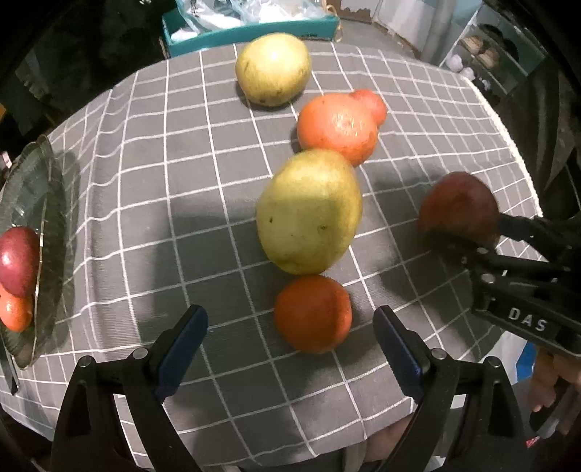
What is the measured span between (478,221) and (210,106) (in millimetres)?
239

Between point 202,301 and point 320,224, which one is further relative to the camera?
point 202,301

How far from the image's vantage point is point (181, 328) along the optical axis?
82mm

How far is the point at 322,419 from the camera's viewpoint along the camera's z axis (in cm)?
11.2

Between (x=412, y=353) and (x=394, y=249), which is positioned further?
(x=394, y=249)

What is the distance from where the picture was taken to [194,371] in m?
0.118

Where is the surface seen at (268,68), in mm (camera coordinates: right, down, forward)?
(-16, -141, 137)

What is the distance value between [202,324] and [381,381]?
0.121 metres

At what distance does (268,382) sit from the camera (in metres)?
0.125

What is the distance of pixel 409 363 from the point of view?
0.066 meters

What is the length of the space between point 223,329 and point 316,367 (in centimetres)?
6.6

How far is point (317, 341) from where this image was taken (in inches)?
4.22

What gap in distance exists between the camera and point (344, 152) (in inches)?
5.58

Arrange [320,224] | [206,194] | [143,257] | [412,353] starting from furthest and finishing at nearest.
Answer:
1. [206,194]
2. [143,257]
3. [320,224]
4. [412,353]

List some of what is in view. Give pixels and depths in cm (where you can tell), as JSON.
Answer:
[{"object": "glass bowl", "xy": [55, 232]}, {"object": "yellow-green pear", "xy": [309, 212], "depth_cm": 10.3}, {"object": "small orange", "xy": [313, 313], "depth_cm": 10.8}, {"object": "red apple", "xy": [18, 260]}]

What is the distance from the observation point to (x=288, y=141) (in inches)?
7.09

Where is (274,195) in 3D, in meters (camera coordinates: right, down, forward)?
(-0.007, -0.025, 0.111)

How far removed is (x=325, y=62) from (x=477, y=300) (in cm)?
28.0
